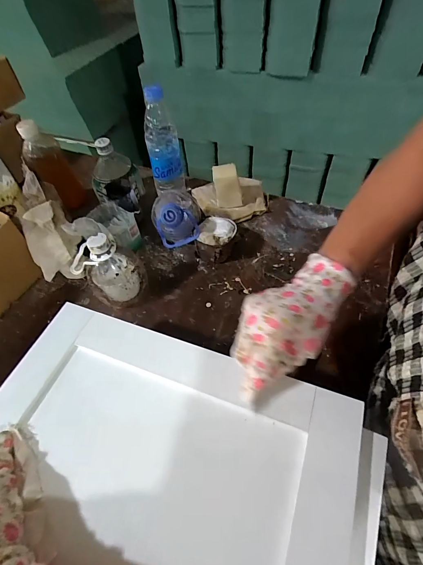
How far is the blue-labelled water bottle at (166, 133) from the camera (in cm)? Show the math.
Endpoints: (149, 85), (172, 189)
True size ~ 20.7 cm
Apparent size = sqrt((172 - 149)**2 + (189 - 85)**2) = 107 px
Focal length ~ 300 px
Depth = focal length * true size / apparent size = 300 * 20.7 / 107 = 58.0 cm
